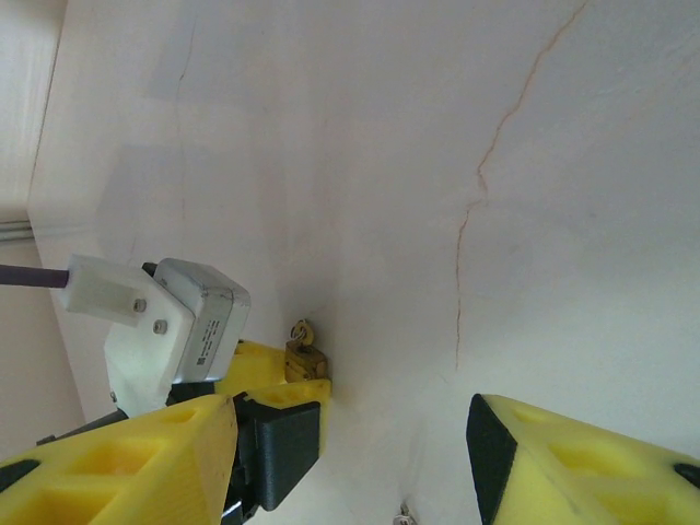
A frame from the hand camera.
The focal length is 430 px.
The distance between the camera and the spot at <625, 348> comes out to 14.4 centimeters.
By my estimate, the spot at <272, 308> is 28.6 centimeters from the camera.
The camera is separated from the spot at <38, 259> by 85.1 centimeters.
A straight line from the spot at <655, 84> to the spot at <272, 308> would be 22.9 centimeters long.
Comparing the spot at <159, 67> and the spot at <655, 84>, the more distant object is the spot at <159, 67>.
